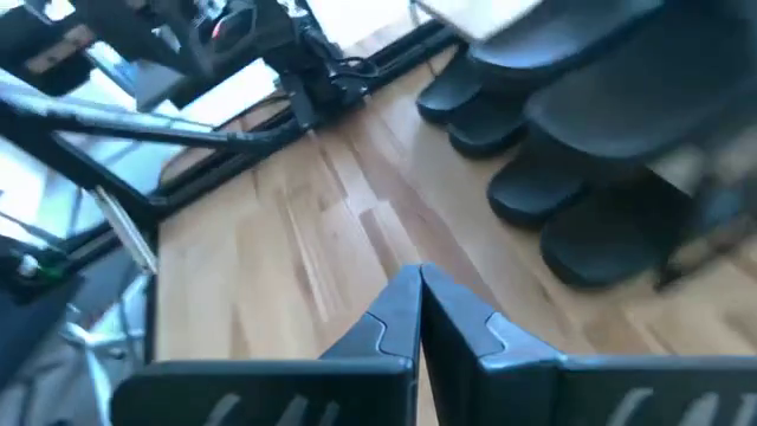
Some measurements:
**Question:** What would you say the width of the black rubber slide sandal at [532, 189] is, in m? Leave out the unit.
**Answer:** 0.078

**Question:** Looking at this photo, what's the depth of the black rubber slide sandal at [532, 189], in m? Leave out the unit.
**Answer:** 0.393

